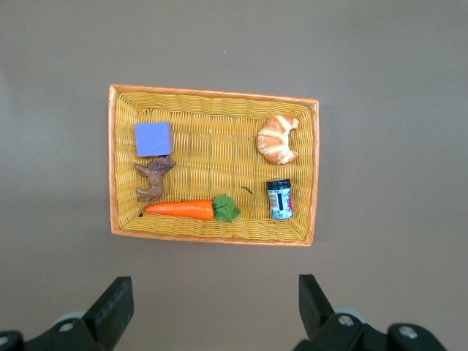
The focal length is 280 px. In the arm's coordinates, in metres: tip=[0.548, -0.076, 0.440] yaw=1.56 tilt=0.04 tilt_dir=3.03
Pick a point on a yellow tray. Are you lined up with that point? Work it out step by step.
Yellow tray: at (213, 102)
Where the gripper would land: (227, 190)
Gap right in the image ≈ -0.023 m
Gap up in the image ≈ 0.171 m
Image right, in the arm's axes = (cos(yaw), sin(yaw)) = (cos(1.56), sin(1.56)) = (0.011, 1.000)
Image up, in the arm's axes = (-sin(yaw), cos(yaw)) = (-1.000, 0.011)
Move = gap right * image right + gap up * image up = -0.023 * (0.011, 1.000) + 0.171 * (-1.000, 0.011) = (-0.171, -0.021) m
Target = tip + move = (0.548, -0.076) + (-0.171, -0.021) = (0.377, -0.097) m
Length of the move = sqrt((-0.171)^2 + (-0.021)^2) = 0.172 m
Lined up (within 0.02 m)? 0.172 >= 0.02, so no
